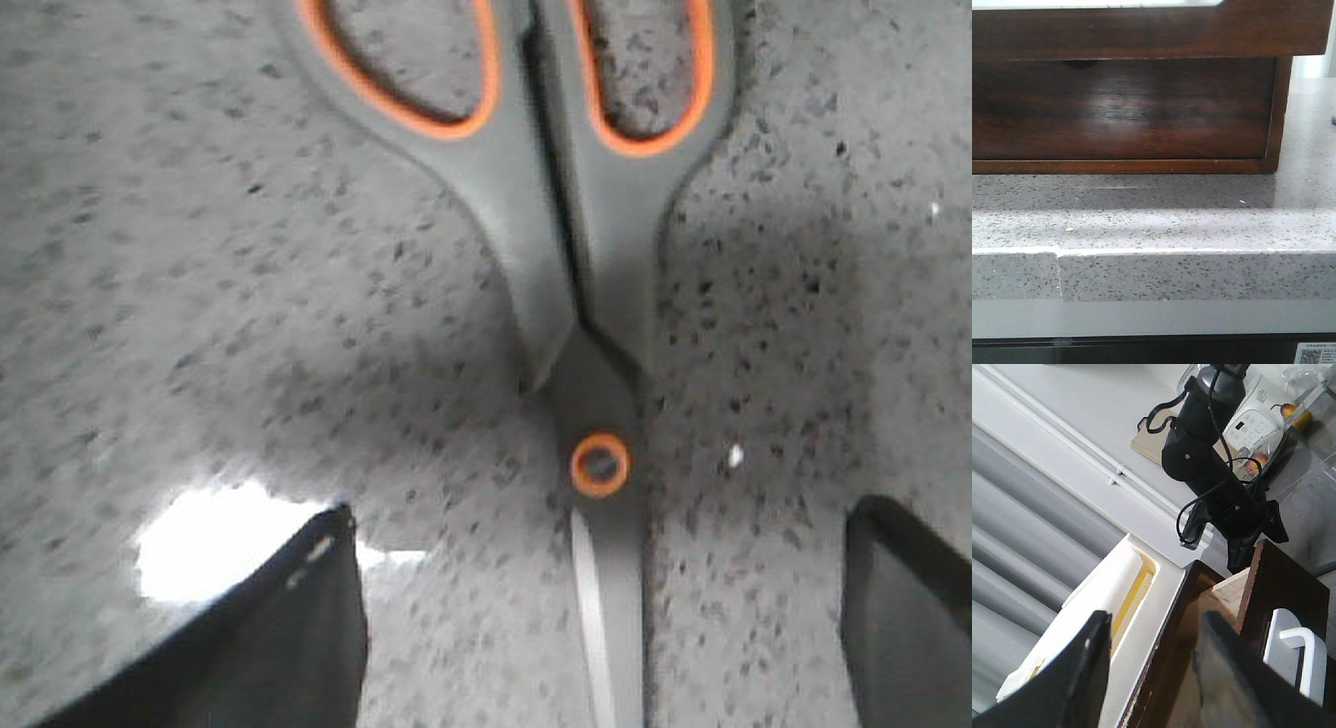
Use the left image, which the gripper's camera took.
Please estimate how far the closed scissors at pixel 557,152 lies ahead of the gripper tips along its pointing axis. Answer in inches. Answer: 3.0
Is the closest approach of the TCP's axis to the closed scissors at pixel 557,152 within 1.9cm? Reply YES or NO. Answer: NO
